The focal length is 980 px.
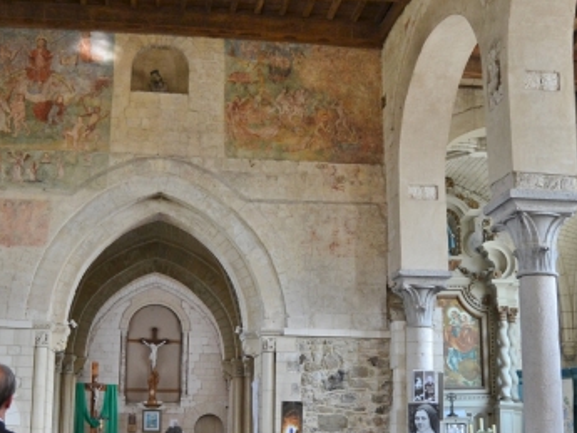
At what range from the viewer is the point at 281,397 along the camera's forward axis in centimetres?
1422

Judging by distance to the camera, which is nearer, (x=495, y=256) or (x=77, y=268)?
(x=77, y=268)

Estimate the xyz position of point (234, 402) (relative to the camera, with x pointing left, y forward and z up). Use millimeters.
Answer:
(1153, 20905, -3999)

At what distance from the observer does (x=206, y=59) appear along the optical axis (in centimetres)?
1516

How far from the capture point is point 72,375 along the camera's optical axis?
2023 centimetres

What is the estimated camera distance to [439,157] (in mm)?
14296

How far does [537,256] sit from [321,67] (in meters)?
6.59

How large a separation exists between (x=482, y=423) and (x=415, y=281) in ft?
23.0

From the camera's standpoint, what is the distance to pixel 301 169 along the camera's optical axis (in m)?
14.9

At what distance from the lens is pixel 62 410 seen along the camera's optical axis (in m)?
19.5

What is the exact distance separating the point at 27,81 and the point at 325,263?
17.1 ft

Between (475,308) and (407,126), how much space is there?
7.37 meters

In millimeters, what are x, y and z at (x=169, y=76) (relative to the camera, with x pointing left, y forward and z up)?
(1906, 15742, 2245)

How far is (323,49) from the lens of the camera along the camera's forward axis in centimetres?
1551

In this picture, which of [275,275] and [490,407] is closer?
[275,275]

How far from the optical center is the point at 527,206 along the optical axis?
31.9 feet

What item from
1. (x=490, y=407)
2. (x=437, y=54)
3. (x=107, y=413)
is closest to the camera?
(x=437, y=54)

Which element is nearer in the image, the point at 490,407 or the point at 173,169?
the point at 173,169

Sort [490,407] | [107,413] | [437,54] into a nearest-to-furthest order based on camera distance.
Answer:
[437,54] < [490,407] < [107,413]

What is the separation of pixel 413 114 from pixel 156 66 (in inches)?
171

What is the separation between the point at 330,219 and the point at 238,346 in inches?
273

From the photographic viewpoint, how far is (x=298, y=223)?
14.8 metres

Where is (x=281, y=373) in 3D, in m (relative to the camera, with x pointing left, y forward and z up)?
(0.10, 14.27, -2.30)
